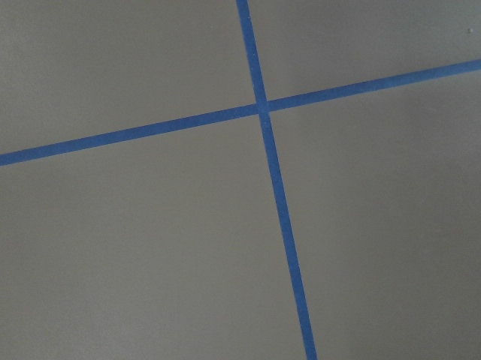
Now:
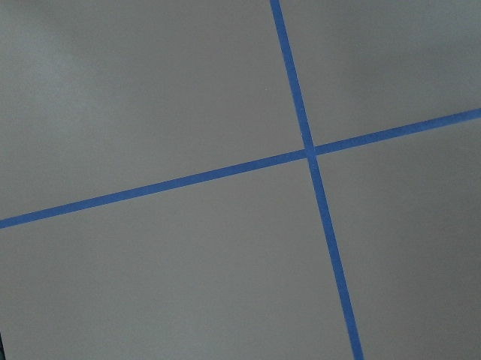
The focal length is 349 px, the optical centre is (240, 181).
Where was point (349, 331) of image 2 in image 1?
[299, 312]
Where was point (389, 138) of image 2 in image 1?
[352, 94]
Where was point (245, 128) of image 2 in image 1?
[185, 75]
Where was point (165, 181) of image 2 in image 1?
[83, 137]
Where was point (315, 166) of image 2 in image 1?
[267, 124]
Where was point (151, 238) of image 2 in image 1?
[65, 207]
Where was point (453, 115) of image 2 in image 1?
[422, 72]
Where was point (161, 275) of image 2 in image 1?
[78, 253]
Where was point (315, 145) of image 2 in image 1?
[268, 99]
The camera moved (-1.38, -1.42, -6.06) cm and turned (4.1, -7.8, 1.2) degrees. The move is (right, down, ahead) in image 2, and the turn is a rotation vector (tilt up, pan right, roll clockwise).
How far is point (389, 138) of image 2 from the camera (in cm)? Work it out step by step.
In image 1: (352, 94)
Lens distortion: small
Without the rotation = (352, 94) rotated by (-4.1, 7.8, -1.2) degrees = (403, 113)
Disparity in y = 113 - 138 = -25 px
Pixels from centre = 113 - 181 = -68 px
Depth = (focal length * move down - pixels from centre * move ahead) / disparity = (349 * (-1.42) - (-68) * (-6.06)) / (-25) = (-495.58 - 412.08) / (-25) = -907.66 / (-25) = 36.3 cm
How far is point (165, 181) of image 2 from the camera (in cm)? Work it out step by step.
In image 1: (83, 137)
Lens distortion: small
Without the rotation = (83, 137) rotated by (-4.1, 7.8, -1.2) degrees = (137, 166)
Disparity in x = 137 - 165 = -28 px
Pixels from centre = 137 - 240 = -103 px
Depth = (focal length * move right - pixels from centre * move ahead) / disparity = (349 * (-1.38) - (-103) * (-6.06)) / (-28) = (-481.62 - 624.18) / (-28) = -1105.8 / (-28) = 39.5 cm
